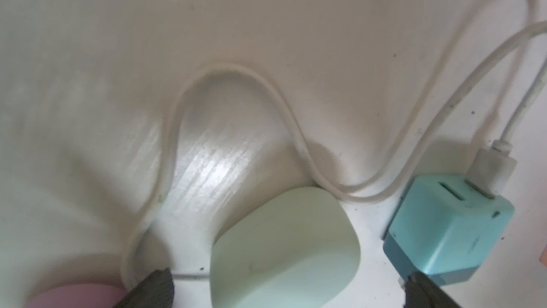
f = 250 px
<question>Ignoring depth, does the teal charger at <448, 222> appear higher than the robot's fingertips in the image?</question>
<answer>yep</answer>
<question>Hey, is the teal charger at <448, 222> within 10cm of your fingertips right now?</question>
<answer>yep</answer>
